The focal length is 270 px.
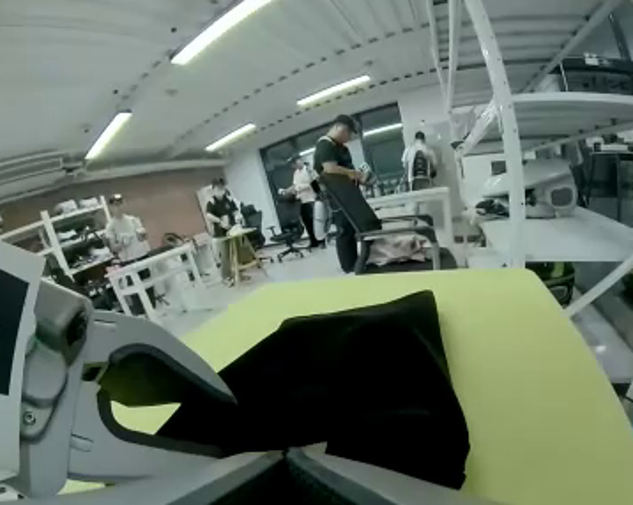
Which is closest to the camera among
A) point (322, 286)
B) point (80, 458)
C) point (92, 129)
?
point (80, 458)

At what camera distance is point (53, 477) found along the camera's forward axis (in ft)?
0.177

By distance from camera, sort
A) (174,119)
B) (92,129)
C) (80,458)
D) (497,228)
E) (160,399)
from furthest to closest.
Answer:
(174,119) > (92,129) > (497,228) > (160,399) > (80,458)

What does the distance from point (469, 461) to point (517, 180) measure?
27.78 inches

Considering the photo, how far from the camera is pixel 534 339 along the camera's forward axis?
0.259 metres

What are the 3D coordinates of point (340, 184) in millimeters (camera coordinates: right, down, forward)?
(130, -369, 1484)

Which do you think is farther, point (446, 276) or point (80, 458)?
point (446, 276)

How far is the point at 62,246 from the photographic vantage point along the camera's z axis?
10.084 ft

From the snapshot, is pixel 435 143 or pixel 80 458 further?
pixel 435 143

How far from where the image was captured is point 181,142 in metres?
5.195

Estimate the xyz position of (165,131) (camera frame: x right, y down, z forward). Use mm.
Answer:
(-2694, -2379, 4523)

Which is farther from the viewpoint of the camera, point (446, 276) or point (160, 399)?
point (446, 276)

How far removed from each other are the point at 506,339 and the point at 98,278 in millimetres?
5094

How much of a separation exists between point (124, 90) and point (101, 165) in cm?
209.2

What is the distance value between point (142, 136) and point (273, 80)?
8.114 ft

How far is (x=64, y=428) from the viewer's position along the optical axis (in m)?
0.070

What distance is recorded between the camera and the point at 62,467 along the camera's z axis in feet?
0.194

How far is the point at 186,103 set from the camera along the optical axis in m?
3.881

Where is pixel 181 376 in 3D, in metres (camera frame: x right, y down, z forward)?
(-0.086, 0.077, 0.144)

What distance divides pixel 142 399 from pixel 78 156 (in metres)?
5.440

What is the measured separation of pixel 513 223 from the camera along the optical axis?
2.151 ft

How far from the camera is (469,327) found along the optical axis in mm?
321

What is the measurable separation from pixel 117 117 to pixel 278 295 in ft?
11.773
